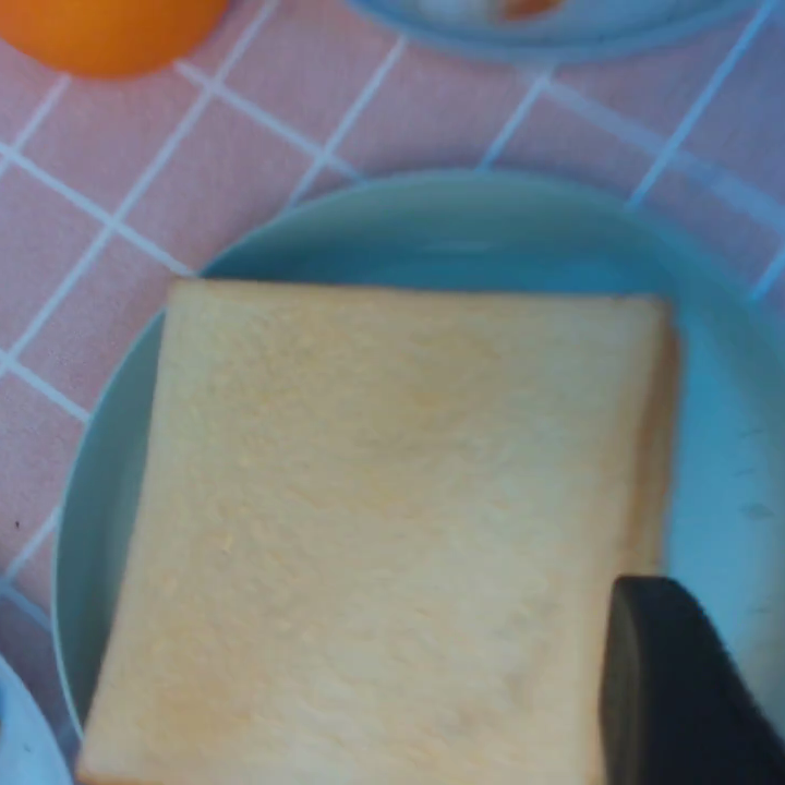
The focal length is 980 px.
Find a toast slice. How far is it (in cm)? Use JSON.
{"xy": [401, 508], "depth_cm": 22.1}
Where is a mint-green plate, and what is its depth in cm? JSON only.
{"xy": [449, 230], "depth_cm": 28.0}
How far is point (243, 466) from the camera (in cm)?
23.0
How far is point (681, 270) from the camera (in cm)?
25.8
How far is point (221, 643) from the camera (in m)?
0.219
